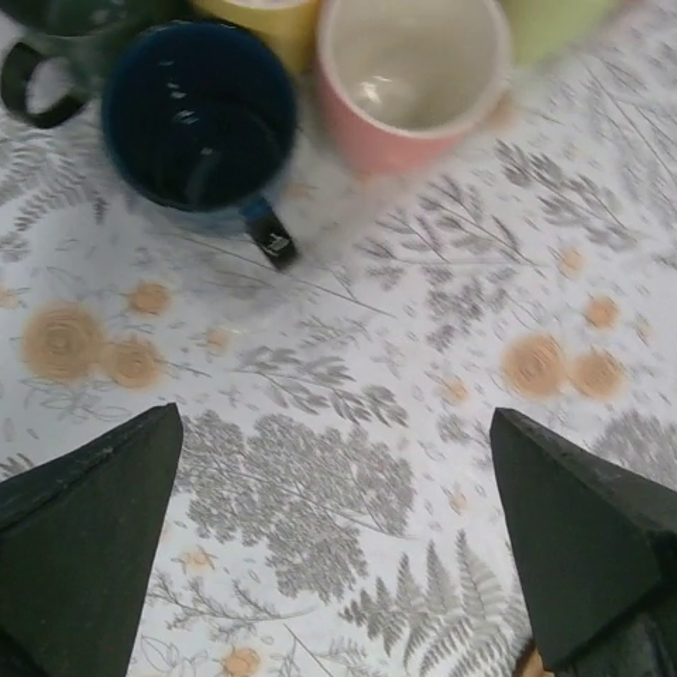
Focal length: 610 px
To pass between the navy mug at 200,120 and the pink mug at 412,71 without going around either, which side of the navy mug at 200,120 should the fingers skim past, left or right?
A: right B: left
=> A
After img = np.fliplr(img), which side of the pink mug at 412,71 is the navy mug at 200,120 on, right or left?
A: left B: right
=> B
